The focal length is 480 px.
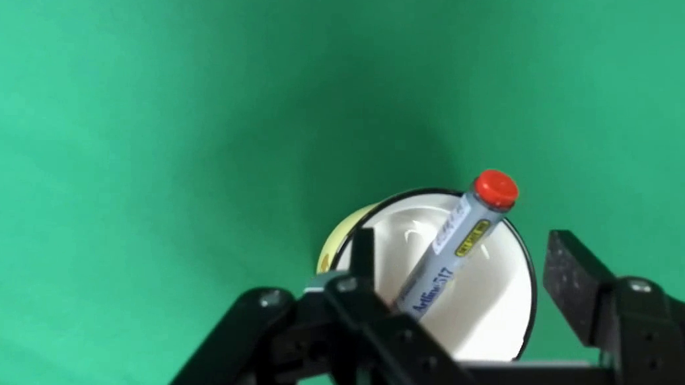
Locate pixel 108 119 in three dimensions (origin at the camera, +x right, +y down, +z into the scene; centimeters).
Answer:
(-12.4, -3.9, 26.8)

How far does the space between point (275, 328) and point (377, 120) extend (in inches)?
7.98

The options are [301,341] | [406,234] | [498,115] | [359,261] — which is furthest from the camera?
[498,115]

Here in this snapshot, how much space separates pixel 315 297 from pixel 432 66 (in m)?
0.21

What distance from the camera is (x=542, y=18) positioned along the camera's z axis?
12.27 inches

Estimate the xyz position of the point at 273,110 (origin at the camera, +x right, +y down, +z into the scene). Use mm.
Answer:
(-39, -47, 282)

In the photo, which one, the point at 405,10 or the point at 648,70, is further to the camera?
the point at 648,70

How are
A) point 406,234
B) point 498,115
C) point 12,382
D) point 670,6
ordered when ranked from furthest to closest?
point 670,6 → point 498,115 → point 12,382 → point 406,234

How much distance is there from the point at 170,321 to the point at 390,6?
222 millimetres

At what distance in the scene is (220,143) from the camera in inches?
10.91

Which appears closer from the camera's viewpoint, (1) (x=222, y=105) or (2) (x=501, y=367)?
(2) (x=501, y=367)

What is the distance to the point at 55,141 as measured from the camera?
0.865 feet

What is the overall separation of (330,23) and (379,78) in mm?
43

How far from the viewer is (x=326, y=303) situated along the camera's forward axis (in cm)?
12.1

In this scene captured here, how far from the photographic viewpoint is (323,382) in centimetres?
28.4

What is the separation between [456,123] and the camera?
30.0cm

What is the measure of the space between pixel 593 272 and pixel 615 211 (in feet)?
0.72

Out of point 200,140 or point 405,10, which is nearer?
point 200,140

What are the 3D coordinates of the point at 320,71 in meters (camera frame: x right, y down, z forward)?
(-0.012, -0.071, 0.287)

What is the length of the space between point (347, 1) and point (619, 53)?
190 mm

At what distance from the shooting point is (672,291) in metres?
0.32

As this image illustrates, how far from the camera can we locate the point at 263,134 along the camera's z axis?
0.28 m

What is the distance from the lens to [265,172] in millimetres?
280
